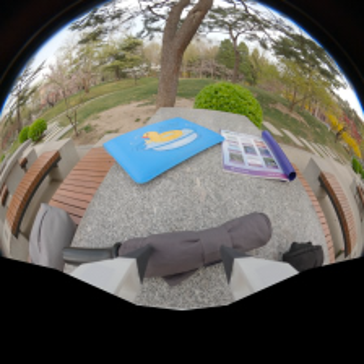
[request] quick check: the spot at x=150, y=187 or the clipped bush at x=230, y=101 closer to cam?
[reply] spot at x=150, y=187
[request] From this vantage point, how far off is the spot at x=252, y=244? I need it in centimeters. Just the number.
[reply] 18.9
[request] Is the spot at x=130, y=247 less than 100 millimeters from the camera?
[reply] No
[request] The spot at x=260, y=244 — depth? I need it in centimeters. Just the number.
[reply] 19.2
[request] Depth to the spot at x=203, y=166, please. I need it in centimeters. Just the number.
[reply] 36.5
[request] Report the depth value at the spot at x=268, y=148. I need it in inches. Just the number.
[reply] 18.3
